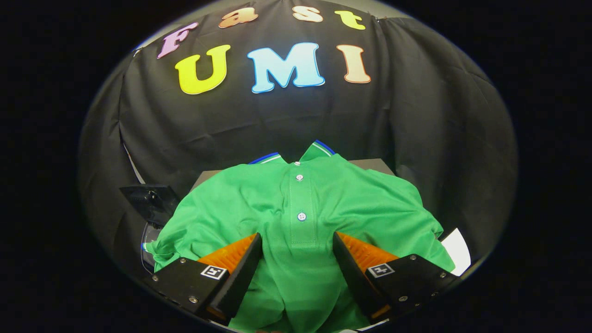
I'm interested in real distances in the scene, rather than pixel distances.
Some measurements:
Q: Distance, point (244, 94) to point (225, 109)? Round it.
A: 13 cm
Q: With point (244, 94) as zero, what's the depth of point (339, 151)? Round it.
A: 24 cm
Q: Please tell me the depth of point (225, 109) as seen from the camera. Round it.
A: 63 cm
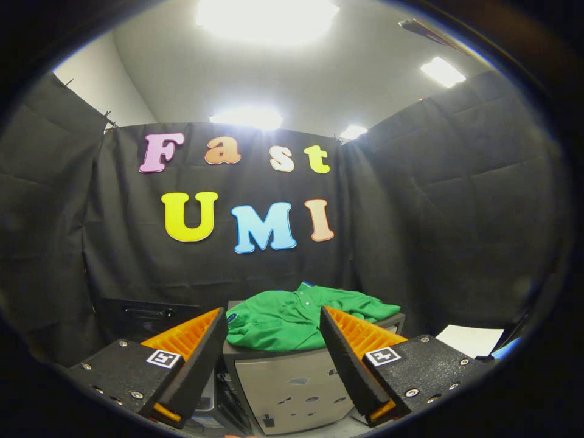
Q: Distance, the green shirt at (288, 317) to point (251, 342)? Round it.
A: 14 cm
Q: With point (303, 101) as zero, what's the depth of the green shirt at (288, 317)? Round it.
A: -183 cm
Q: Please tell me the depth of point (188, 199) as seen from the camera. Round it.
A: 99 cm
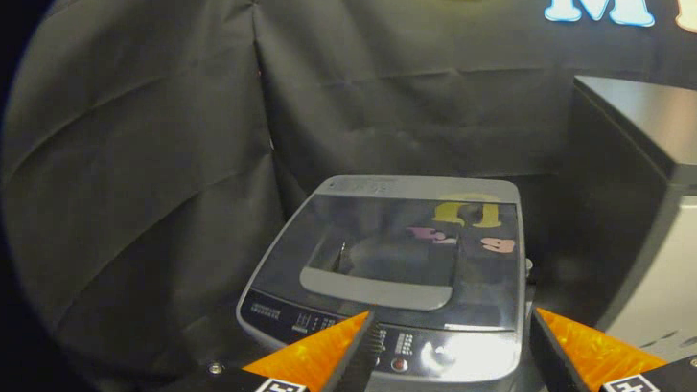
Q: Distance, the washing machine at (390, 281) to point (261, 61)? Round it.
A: 80 cm
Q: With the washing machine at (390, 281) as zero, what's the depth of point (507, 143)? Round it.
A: 42 cm
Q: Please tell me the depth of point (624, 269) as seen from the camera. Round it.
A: 17 cm
